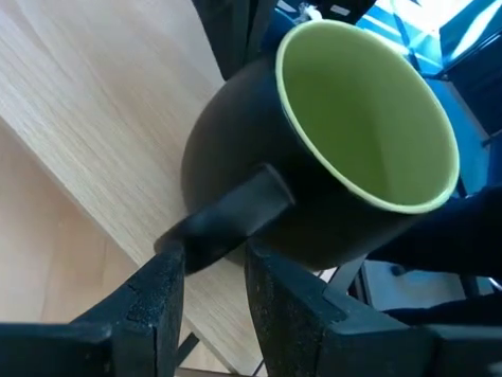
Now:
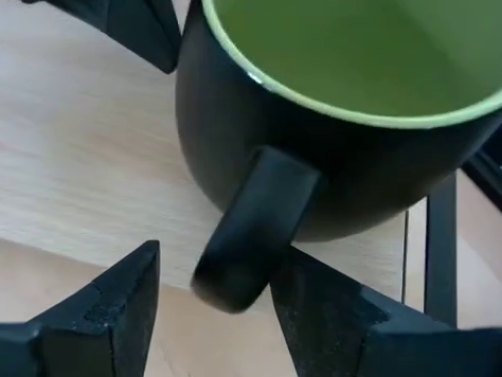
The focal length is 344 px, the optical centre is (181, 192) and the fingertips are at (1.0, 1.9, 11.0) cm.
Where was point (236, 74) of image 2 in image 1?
[273, 108]
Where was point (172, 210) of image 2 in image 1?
[146, 184]
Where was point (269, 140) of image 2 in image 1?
[273, 161]
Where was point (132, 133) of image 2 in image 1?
[149, 115]
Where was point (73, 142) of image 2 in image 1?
[100, 82]
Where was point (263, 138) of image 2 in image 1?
[269, 158]
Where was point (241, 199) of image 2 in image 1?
[231, 195]
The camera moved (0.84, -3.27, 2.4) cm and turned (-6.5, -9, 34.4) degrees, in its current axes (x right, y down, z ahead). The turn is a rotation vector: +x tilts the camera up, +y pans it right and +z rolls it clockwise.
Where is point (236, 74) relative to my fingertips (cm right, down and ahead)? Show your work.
In image 1: (273, 108)
Lens distortion: small
Without the rotation = (273, 108) rotated by (6.5, 9, -34.4) degrees = (253, 5)
Disparity in y = 5 − 74 = -69 px
Pixels from centre = 5 − 192 = -187 px
Depth = (focal length × move down − pixels from centre × move ahead) ÷ disparity = (344 × (-3.27) − (-187) × 2.4) ÷ (-69) = (-1124.88 − (-448.8)) ÷ (-69) = -676.08 ÷ (-69) = 9.8 cm
Right of the camera = (x − centre x) × depth ÷ focal length = (236 − 181) × 9.8 ÷ 344 = 1.6 cm
Down from the camera = (y − centre y) × depth ÷ focal length = (74 − 192) × 9.8 ÷ 344 = -3.4 cm
From the fingertips = (right, down, depth) − fingertips = (1.6, -3.4, 9.8) − (1.0, 1.9, 11.0) = (0.6, -5.3, -1.2) cm
Would the fingertips close on that exact spot? no
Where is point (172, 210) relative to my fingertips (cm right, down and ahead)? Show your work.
In image 1: (146, 184)
Lens distortion: small
Without the rotation = (146, 184) rotated by (6.5, 9, -34.4) degrees = (187, 153)
Disparity in y = 153 − 210 = -57 px
Pixels from centre = 153 − 192 = -39 px
Depth = (focal length × move down − pixels from centre × move ahead) ÷ disparity = (344 × (-3.27) − (-39) × 2.4) ÷ (-57) = (-1124.88 − (-93.6)) ÷ (-57) = -1031.28 ÷ (-57) = 18.1 cm
Right of the camera = (x − centre x) × depth ÷ focal length = (172 − 181) × 18.1 ÷ 344 = -0.5 cm
Down from the camera = (y − centre y) × depth ÷ focal length = (210 − 192) × 18.1 ÷ 344 = 0.9 cm
From the fingertips = (right, down, depth) − fingertips = (-0.5, 0.9, 18.1) − (1.0, 1.9, 11.0) = (-1.5, -1.0, 7.1) cm
Would the fingertips close on that exact spot? no
